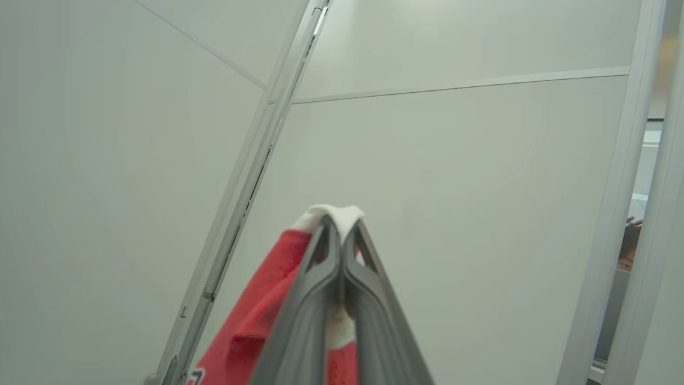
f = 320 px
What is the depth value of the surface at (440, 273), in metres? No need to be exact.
0.64
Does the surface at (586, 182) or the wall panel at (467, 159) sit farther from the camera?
wall panel at (467, 159)
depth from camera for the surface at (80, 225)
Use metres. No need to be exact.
0.76
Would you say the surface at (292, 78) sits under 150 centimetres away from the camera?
Yes
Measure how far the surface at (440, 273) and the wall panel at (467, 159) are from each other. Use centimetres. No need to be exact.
25
